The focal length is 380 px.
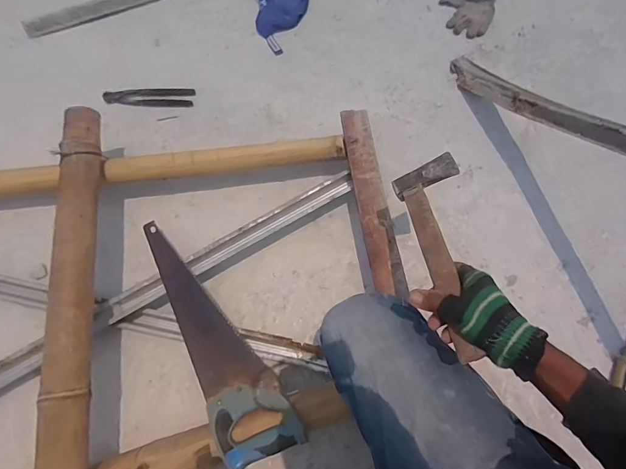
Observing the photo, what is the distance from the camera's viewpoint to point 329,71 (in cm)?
96.8

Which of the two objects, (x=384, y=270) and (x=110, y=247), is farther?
(x=110, y=247)

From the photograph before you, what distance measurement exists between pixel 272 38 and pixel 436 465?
1.02 meters

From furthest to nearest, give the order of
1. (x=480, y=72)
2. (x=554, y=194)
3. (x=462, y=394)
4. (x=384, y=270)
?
(x=480, y=72), (x=554, y=194), (x=384, y=270), (x=462, y=394)

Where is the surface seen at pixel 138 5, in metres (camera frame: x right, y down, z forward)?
(-0.479, -0.642, 1.110)

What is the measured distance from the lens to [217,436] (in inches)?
25.51

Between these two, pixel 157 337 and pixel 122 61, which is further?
pixel 122 61

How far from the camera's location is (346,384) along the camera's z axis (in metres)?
0.53

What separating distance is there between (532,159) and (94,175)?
92.8 centimetres

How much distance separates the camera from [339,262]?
2.716 ft

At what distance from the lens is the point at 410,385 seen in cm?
47.0

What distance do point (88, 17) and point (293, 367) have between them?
1069 mm

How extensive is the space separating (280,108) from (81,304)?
58.9 cm

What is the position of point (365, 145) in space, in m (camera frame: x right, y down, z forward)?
(0.113, -0.188, 0.787)

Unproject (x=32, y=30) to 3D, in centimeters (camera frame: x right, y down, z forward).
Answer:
(-72.3, -53.5, 107.6)

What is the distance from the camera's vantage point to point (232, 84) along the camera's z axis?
100.6cm

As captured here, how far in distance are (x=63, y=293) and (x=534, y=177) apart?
0.95m

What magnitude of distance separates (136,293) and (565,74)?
1.16 meters

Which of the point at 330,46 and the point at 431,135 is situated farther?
the point at 330,46

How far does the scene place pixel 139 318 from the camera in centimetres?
82.7

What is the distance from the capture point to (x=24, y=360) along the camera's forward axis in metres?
0.81

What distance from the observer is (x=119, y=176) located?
84.2cm

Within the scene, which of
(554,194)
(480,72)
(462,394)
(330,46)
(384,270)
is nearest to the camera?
(462,394)
